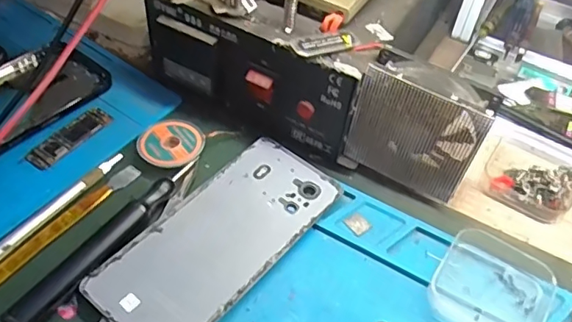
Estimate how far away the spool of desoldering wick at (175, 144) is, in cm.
36.8
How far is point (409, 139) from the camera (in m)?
0.327
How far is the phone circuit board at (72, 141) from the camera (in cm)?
36.9
